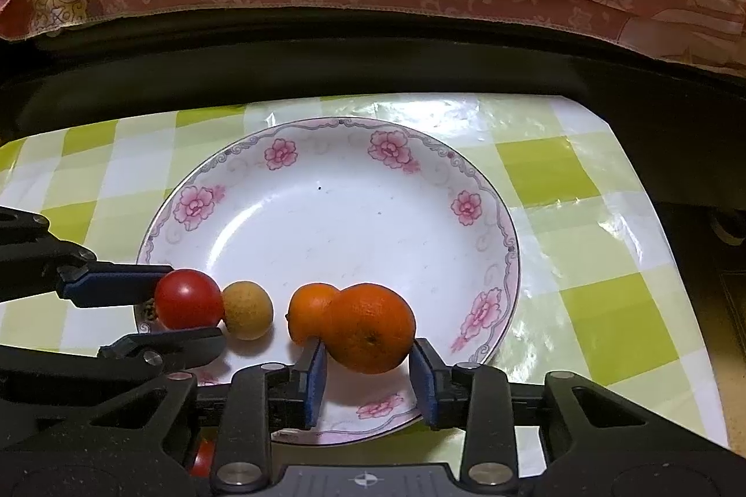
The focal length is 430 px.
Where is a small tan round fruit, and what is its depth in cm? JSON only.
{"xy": [248, 307], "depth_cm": 17.9}
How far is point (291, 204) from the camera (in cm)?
24.2
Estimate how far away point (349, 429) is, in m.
0.14
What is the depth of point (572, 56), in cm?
27.0
